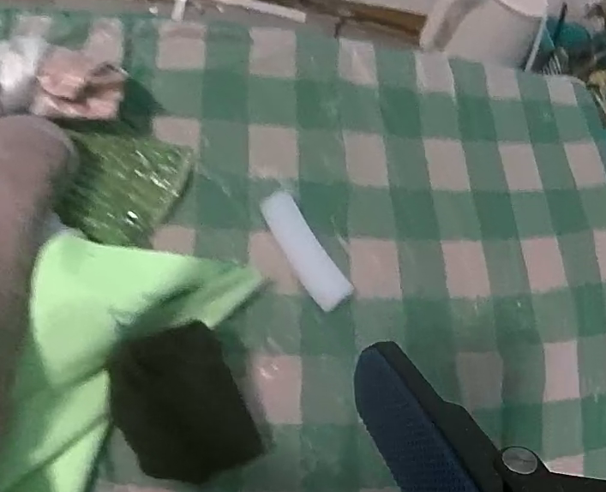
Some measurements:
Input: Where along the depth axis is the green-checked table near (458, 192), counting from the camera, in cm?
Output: Estimated at 33.2 centimeters.
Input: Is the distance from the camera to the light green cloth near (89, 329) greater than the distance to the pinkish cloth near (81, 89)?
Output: No.
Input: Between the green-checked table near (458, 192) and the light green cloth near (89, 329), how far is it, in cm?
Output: approx 23.7 centimeters
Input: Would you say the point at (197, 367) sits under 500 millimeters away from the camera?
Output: Yes.
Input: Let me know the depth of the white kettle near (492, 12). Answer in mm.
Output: That's 665 millimeters.
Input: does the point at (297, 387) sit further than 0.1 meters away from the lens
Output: Yes.
